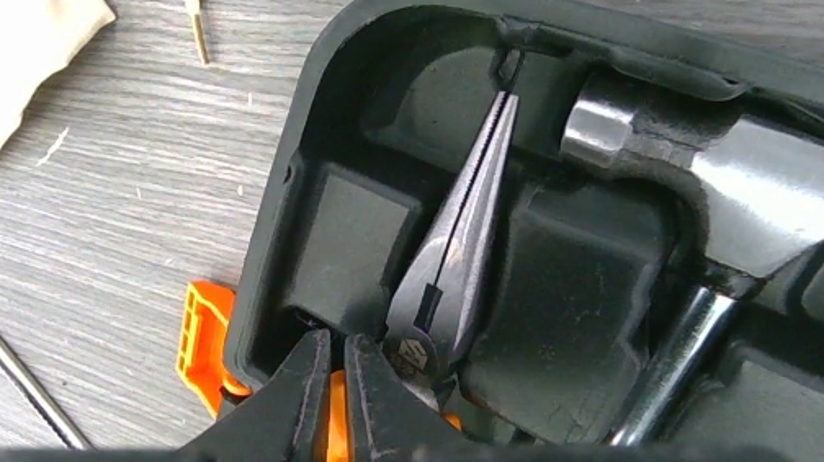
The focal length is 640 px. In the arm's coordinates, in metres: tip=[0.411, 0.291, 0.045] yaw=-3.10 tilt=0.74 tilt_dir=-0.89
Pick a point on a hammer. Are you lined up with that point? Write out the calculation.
Hammer: pixel (770, 193)
Where the gripper would land if it went straight down: (347, 339)
Gap right in the image ≈ 0.080 m
Gap up in the image ≈ 0.042 m
Image right, in the arm's axes = (cos(yaw), sin(yaw)) = (cos(-3.10), sin(-3.10)) = (-0.999, -0.042)
Image up, in the arm's axes = (-sin(yaw), cos(yaw)) = (0.042, -0.999)
Move = gap right × image right + gap up × image up = 0.080 × (-0.999, -0.042) + 0.042 × (0.042, -0.999) = (-0.078, -0.045) m
New position = tip + move = (0.411, 0.291) + (-0.078, -0.045) = (0.333, 0.246) m
Length of the move = √((-0.078)² + (-0.045)²) = 0.090 m
Lined up (within 0.02 m)? 0.090 ≥ 0.02, so no
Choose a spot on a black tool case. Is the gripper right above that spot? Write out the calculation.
Black tool case: pixel (396, 87)
Where the gripper would land if it went straight down: (347, 339)
Gap right in the image ≈ 0.004 m
Gap up in the image ≈ 0.058 m
Image right, in the arm's axes = (cos(yaw), sin(yaw)) = (cos(-3.10), sin(-3.10)) = (-0.999, -0.042)
Image up, in the arm's axes = (-sin(yaw), cos(yaw)) = (0.042, -0.999)
Move = gap right × image right + gap up × image up = 0.004 × (-0.999, -0.042) + 0.058 × (0.042, -0.999) = (-0.002, -0.058) m
New position = tip + move = (0.411, 0.291) + (-0.002, -0.058) = (0.409, 0.233) m
Length of the move = √((-0.002)² + (-0.058)²) = 0.058 m
Lined up (within 0.02 m)? 0.058 ≥ 0.02, so no
